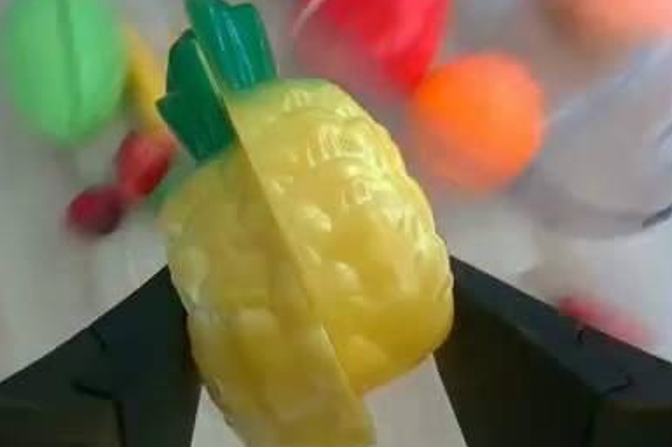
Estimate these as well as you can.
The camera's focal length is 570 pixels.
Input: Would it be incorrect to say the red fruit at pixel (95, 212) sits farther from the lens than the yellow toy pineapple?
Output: No
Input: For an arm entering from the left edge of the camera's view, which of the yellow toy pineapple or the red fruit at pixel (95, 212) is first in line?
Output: The red fruit
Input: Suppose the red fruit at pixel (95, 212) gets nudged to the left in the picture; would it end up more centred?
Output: No
